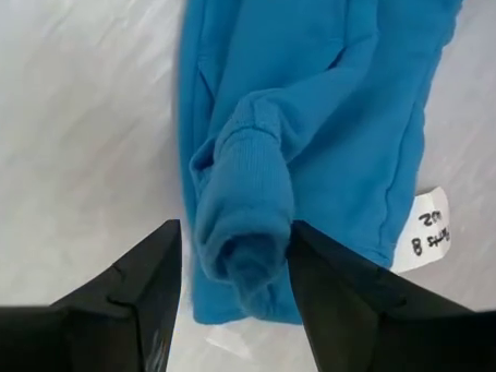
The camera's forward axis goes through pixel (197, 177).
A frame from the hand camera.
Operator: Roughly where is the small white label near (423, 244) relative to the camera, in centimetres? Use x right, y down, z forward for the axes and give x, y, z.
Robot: 12.0, 3.6, 18.7
